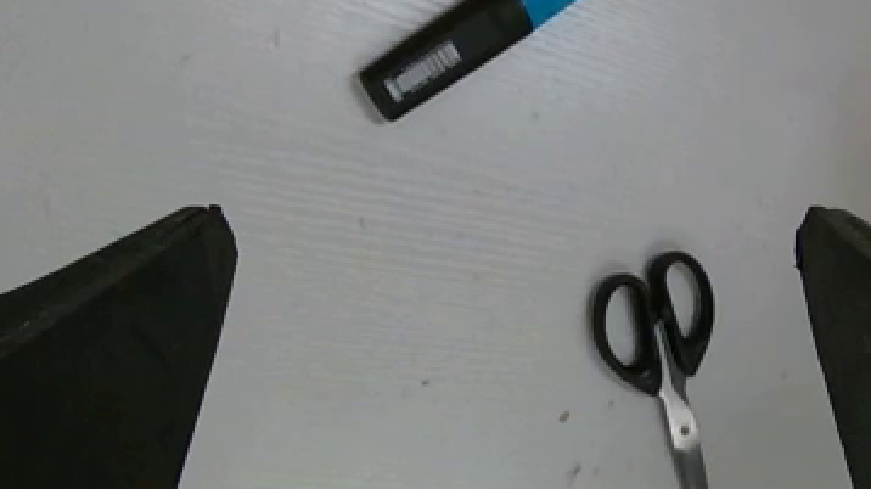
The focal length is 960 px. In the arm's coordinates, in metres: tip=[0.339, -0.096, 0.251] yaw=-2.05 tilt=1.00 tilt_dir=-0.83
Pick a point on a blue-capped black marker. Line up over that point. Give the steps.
Blue-capped black marker: at (468, 35)
Where the gripper would land: (241, 183)
Gap right in the picture: about 0.087 m
Gap up in the picture: about 0.059 m
Picture right, in the arm's axes = (cos(yaw), sin(yaw)) = (cos(-2.05), sin(-2.05)) = (-0.461, -0.887)
Picture up, in the arm's axes = (-sin(yaw), cos(yaw)) = (0.887, -0.461)
Move = gap right * picture right + gap up * picture up = 0.087 * (-0.461, -0.887) + 0.059 * (0.887, -0.461) = (0.012, -0.104) m
Goal = tip + move = (0.339, -0.096) + (0.012, -0.104) = (0.351, -0.200) m
Length of the move = sqrt(0.012^2 + (-0.104)^2) = 0.105 m
Lined up to begin with (within 0.02 m)? 0.105 >= 0.02, so no
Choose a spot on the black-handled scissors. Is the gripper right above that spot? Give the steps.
Black-handled scissors: at (665, 356)
Where the gripper would land: (241, 183)
Gap right in the picture: about 0.192 m
Gap up in the picture: about -0.086 m
Picture right, in the arm's axes = (cos(yaw), sin(yaw)) = (cos(-2.05), sin(-2.05)) = (-0.461, -0.887)
Picture up, in the arm's axes = (-sin(yaw), cos(yaw)) = (0.887, -0.461)
Move = gap right * picture right + gap up * picture up = 0.192 * (-0.461, -0.887) + (-0.086) * (0.887, -0.461) = (-0.165, -0.131) m
Goal = tip + move = (0.339, -0.096) + (-0.165, -0.131) = (0.174, -0.227) m
Length of the move = sqrt((-0.165)^2 + (-0.131)^2) = 0.211 m
Lined up (within 0.02 m)? 0.211 >= 0.02, so no
